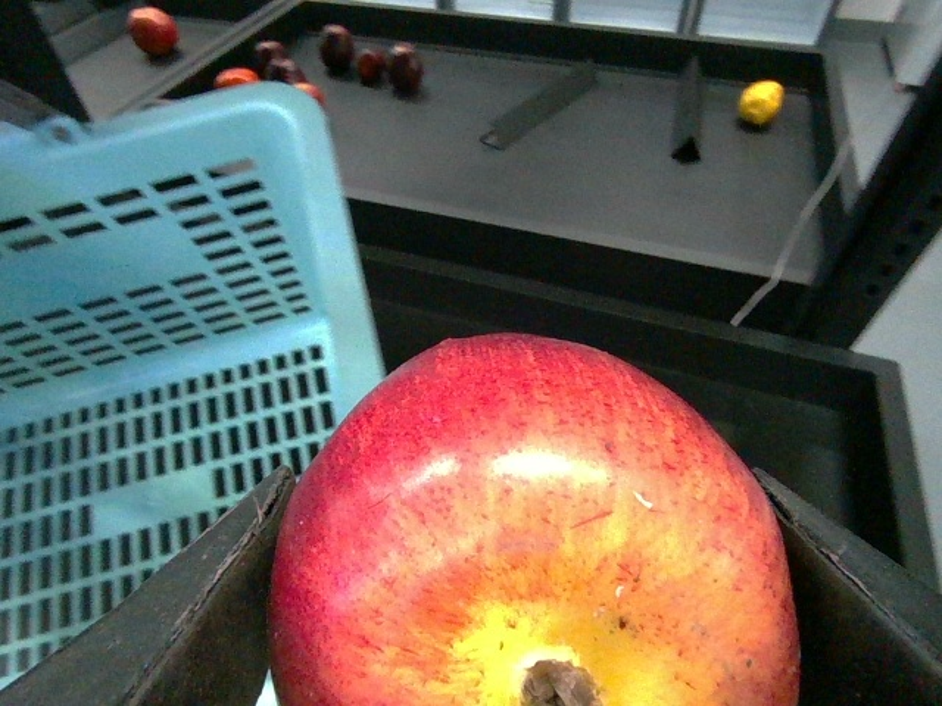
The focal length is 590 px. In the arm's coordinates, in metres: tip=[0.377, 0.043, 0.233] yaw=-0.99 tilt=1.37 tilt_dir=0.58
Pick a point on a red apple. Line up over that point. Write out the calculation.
Red apple: pixel (530, 487)
Spot straight below the gripper: (517, 491)
Offset right in the picture ≈ -0.001 m
Offset up in the picture ≈ -0.020 m
Picture right, in the arm's axes = (cos(yaw), sin(yaw)) = (cos(-0.99), sin(-0.99)) = (0.549, -0.836)
Picture up, in the arm's axes = (-sin(yaw), cos(yaw)) = (0.836, 0.549)
Move = offset right · picture right + offset up · picture up = -0.001 · (0.549, -0.836) + (-0.020) · (0.836, 0.549) = (-0.017, -0.010) m
New position = tip + move = (0.377, 0.043) + (-0.017, -0.010) = (0.360, 0.033) m
Distance to move = √((-0.017)² + (-0.010)²) = 0.01972 m
Lined up already (within 0.02 m)? 0.01972 < 0.02, so yes
